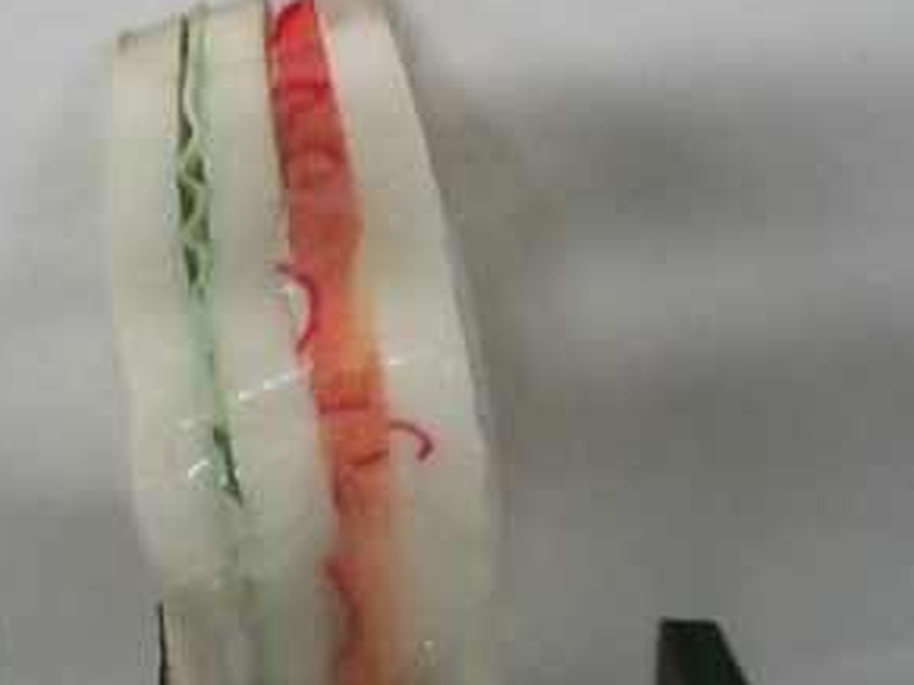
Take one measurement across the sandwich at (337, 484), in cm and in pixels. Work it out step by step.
True span ≈ 4.9 cm
Endpoints: (133, 506), (492, 468)
Span in the image = √((492 − 133)² + (506 − 468)²) = 361 px
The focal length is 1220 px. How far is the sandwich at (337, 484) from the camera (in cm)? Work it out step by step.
Distance from the camera = focal length × true span ÷ span in the image = 1220 × 4.9 ÷ 361 = 16.6 cm
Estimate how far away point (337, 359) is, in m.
0.170
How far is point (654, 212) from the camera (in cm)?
22.2
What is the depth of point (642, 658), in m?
0.245
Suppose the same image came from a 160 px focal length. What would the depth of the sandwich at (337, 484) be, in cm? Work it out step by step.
Distance from the camera = focal length × true span ÷ span in the image = 160 × 4.9 ÷ 361 = 2.2 cm
